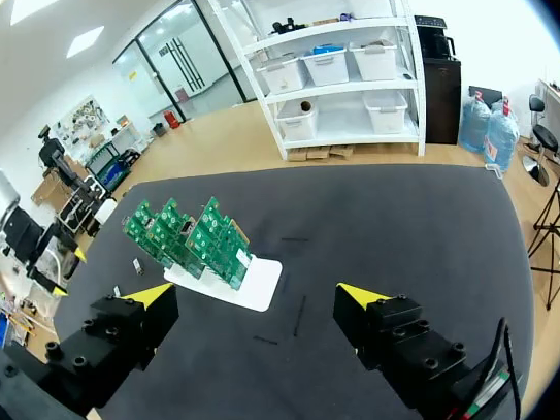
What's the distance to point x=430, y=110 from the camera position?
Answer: About 116.1 centimeters
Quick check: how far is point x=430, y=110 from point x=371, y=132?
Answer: About 50.7 centimeters
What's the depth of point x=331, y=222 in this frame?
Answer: About 34.1 centimeters
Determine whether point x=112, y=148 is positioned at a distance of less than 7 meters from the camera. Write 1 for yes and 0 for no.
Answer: 1
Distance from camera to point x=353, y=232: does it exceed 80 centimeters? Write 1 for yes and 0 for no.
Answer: 0
